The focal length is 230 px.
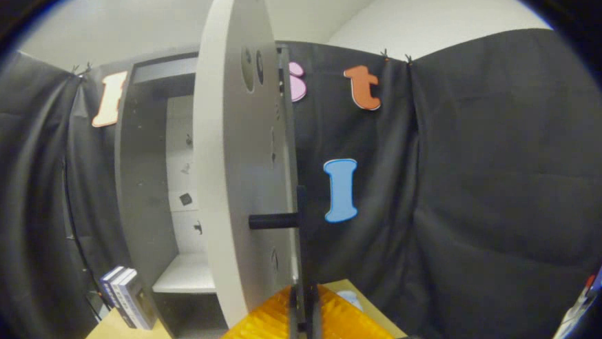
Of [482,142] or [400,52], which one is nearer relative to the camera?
[482,142]

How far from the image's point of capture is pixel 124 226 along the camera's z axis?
32.8 centimetres

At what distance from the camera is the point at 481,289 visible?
58.3cm

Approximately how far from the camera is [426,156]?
1030mm

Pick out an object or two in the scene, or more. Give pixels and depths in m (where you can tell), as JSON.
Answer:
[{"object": "grey cabinet", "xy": [140, 204], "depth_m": 0.416}, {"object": "black handle", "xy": [275, 220]}, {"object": "pale shelf", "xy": [187, 273], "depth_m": 0.452}]

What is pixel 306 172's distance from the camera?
38.48 inches

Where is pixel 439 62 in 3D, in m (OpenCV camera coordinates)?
(0.712, -0.682, 0.894)

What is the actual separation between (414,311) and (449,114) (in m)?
1.220

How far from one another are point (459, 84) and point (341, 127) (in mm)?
655

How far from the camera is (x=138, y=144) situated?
43.7 cm

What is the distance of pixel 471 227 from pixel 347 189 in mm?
613

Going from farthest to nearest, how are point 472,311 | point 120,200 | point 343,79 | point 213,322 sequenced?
point 343,79, point 472,311, point 213,322, point 120,200

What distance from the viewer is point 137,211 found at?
15.57 inches

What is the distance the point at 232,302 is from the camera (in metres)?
0.107

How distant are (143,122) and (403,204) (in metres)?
1.157

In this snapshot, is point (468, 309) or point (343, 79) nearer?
point (468, 309)

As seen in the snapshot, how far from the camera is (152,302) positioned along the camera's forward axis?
0.335 meters

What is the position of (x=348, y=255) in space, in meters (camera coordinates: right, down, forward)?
(0.232, 0.476, 1.005)
